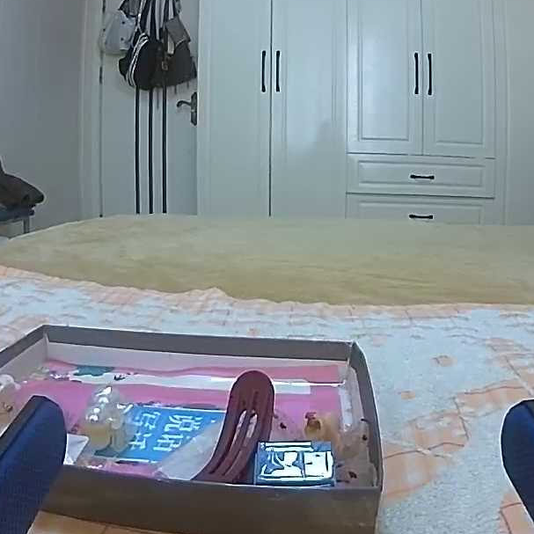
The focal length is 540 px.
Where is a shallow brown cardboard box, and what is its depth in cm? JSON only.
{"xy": [200, 509], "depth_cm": 26.0}
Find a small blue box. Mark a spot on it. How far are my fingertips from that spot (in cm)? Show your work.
Where the fingertips would meet: at (288, 404), depth ≈ 12.9 cm
Small blue box: at (293, 459), depth ≈ 27.3 cm
Forward = object depth - fingertip depth = 27.3 - 12.9 = 14.4 cm
Right of the fingertips ≈ 0.4 cm
Down from the fingertips ≈ 7.2 cm
Straight-line distance = √(forward² + right² + down²) = √(14.4² + 0.4² + 7.2²) = 16.1 cm
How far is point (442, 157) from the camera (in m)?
2.70
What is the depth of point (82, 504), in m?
0.27
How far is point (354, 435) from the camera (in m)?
0.33
